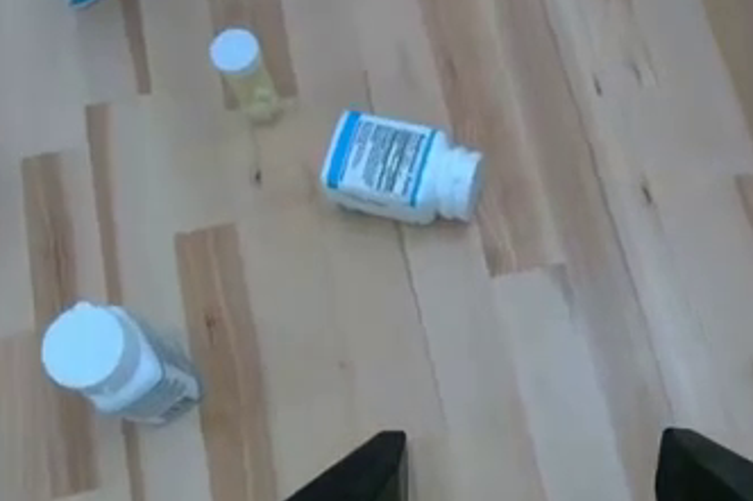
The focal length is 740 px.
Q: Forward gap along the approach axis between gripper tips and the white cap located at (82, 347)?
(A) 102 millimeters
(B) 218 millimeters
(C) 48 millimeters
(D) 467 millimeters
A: B
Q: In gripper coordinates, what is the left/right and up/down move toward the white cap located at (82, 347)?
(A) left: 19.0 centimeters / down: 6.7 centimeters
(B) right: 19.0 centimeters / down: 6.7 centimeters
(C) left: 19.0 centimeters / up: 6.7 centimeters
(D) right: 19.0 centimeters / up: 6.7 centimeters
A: A
